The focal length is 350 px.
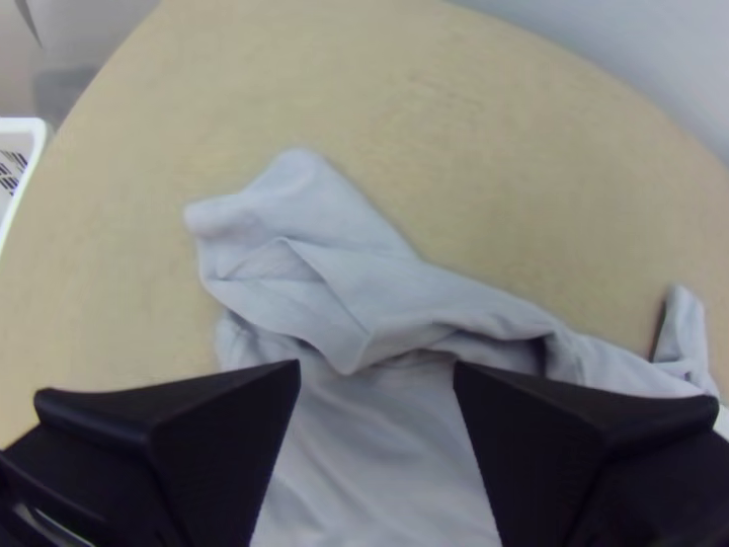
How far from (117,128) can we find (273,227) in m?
0.161

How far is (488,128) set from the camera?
214 mm

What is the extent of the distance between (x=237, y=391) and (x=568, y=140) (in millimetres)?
270

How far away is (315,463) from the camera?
151 mm

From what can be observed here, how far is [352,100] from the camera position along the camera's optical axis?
20.9cm

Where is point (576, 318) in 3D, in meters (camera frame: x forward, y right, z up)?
(0.183, 0.128, -0.027)

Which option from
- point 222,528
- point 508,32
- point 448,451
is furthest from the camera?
point 508,32

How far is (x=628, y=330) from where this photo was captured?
184 millimetres

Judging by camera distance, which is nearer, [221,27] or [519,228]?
[519,228]

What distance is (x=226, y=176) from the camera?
0.188m

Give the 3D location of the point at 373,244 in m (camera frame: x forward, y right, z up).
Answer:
(0.174, 0.004, 0.014)

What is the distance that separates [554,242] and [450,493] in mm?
160

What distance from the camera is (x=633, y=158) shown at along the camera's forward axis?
228 millimetres

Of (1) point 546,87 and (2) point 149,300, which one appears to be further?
(1) point 546,87

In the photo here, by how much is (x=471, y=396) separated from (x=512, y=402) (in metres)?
0.025

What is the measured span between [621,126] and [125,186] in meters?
0.403

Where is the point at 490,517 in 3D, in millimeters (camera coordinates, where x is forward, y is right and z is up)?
(148, 68, -134)

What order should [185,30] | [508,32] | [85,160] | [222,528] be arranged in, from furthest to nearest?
[508,32] → [185,30] → [85,160] → [222,528]

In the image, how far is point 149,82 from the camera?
0.206 metres

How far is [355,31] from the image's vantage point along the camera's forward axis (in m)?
0.231

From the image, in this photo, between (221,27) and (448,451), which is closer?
(448,451)

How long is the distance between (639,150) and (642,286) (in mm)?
139

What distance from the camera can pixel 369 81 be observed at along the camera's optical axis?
216mm
